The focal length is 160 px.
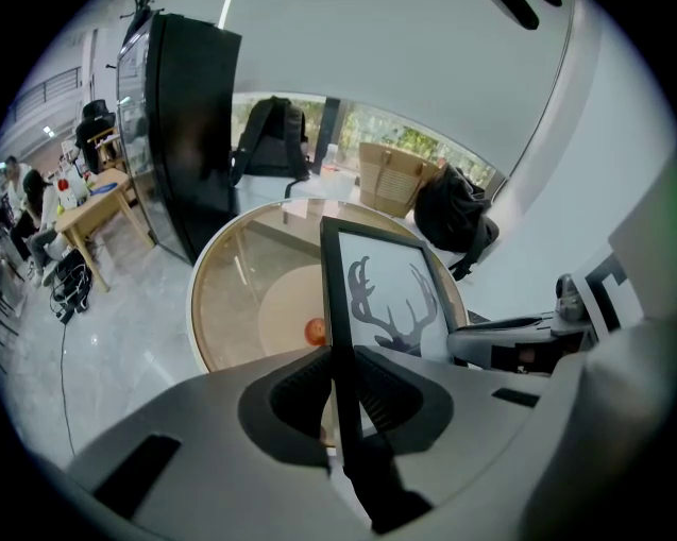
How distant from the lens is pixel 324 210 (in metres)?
0.52

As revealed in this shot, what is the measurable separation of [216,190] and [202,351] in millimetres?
774

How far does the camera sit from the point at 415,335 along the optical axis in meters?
0.13

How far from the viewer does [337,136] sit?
27.02 inches

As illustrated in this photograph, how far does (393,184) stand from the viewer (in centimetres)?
58.4

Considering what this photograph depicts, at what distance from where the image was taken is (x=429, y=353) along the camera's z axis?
125 millimetres

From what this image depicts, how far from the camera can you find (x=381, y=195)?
0.62 meters

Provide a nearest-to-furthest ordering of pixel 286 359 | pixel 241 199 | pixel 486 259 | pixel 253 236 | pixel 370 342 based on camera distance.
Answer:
pixel 286 359, pixel 370 342, pixel 253 236, pixel 486 259, pixel 241 199

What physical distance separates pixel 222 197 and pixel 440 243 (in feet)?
3.45

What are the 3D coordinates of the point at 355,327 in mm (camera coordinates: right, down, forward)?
(13, 44, 118)

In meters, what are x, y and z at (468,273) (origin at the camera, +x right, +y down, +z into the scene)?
(0.578, 0.016, 0.600)

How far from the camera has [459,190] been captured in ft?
1.45

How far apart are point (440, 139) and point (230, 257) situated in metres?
0.99

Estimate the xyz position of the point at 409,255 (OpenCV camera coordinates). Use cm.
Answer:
(7.6, -1.6, 16.2)

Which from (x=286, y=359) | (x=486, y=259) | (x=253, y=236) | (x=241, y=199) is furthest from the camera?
(x=241, y=199)

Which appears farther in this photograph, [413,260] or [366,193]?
[366,193]

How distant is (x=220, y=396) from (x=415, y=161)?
0.74 metres

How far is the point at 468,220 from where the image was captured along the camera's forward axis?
48.5cm

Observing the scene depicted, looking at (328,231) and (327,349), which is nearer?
(327,349)

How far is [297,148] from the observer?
23.47 inches

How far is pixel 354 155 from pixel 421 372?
121.8 cm

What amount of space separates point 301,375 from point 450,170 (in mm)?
657

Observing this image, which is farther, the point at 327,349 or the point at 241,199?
the point at 241,199
